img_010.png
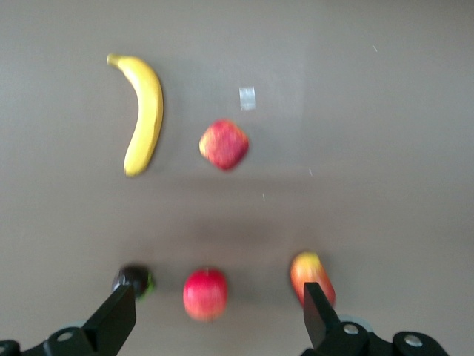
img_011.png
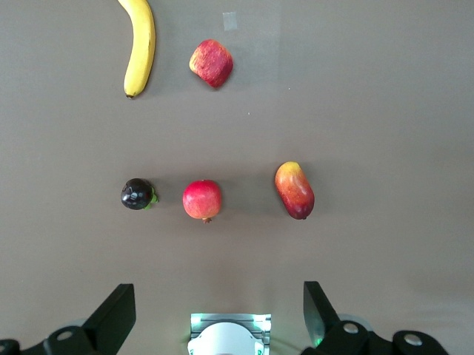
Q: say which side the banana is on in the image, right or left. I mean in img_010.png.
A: Left
